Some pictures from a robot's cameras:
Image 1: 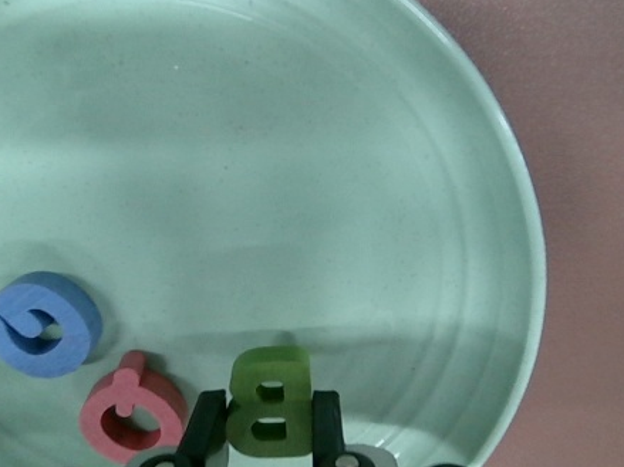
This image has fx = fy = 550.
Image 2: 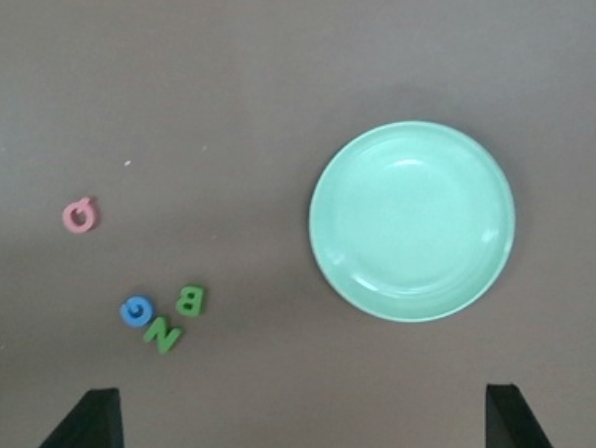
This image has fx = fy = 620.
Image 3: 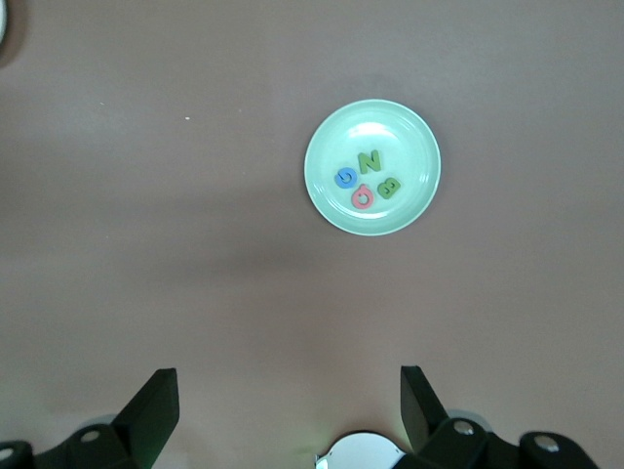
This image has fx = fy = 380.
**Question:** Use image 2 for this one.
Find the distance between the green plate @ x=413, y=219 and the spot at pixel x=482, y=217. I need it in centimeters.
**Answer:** Roughly 6.8 cm

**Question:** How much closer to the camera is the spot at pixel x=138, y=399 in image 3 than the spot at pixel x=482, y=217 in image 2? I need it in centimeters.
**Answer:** 48.1 cm

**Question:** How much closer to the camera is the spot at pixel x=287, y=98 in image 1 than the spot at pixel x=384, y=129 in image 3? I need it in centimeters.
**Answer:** 41.9 cm

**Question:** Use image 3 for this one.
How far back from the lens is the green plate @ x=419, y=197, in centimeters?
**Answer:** Roughly 57.3 cm

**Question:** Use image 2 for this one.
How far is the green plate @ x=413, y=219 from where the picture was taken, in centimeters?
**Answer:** Roughly 61.6 cm

